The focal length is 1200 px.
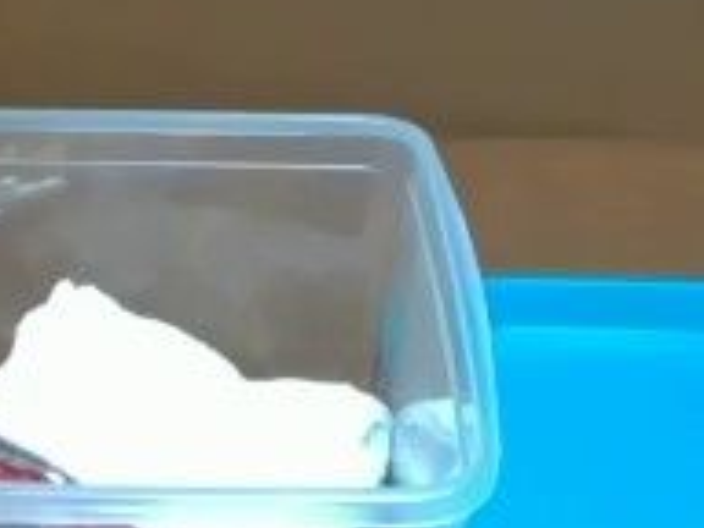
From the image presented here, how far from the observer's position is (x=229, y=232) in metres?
0.40

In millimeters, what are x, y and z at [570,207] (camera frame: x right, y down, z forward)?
(98, -26, 562)

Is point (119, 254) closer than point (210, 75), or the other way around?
point (119, 254)

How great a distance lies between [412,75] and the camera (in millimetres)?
620

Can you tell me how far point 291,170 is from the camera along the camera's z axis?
0.39 m

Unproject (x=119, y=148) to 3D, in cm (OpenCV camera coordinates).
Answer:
(-7.6, -3.7, 38.0)

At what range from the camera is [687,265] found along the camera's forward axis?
0.52 metres

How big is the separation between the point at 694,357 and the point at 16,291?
24.7cm

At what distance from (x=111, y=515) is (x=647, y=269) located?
33.8cm

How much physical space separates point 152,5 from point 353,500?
1.398ft

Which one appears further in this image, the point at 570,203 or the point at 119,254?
the point at 570,203

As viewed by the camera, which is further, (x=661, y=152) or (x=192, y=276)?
(x=661, y=152)

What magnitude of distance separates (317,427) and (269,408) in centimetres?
1.6

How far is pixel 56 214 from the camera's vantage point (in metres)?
0.39

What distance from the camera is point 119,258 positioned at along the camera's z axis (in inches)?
15.79

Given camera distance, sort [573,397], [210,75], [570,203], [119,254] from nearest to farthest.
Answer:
[119,254] < [573,397] < [570,203] < [210,75]

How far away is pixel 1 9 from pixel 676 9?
0.34 meters

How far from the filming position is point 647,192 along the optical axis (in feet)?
1.91

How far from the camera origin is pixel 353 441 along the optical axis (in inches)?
13.84

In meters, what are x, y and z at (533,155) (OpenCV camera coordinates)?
(0.089, -0.055, 0.617)

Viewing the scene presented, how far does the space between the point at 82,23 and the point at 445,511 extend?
444mm

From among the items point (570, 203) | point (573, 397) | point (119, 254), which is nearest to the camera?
point (119, 254)

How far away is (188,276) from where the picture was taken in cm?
40.5
